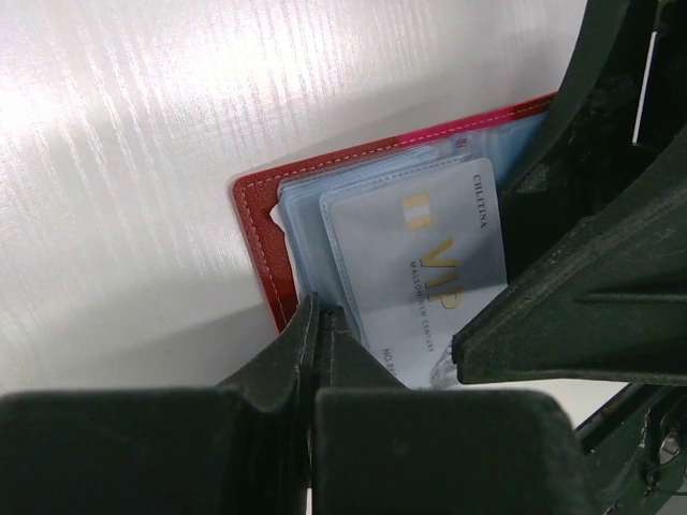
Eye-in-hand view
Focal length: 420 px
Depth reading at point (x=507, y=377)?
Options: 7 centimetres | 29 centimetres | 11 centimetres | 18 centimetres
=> 11 centimetres
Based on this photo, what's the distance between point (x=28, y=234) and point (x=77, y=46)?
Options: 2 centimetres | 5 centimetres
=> 5 centimetres
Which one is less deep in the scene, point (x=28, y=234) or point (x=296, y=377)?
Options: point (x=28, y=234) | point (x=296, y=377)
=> point (x=296, y=377)
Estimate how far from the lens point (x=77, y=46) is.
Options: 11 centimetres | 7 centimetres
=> 11 centimetres
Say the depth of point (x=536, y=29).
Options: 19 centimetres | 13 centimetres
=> 19 centimetres
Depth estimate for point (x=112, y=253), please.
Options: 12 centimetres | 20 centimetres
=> 12 centimetres
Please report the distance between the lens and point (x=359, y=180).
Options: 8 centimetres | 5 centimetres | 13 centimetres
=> 13 centimetres
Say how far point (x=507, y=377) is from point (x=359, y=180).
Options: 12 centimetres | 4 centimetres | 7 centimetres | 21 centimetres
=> 7 centimetres
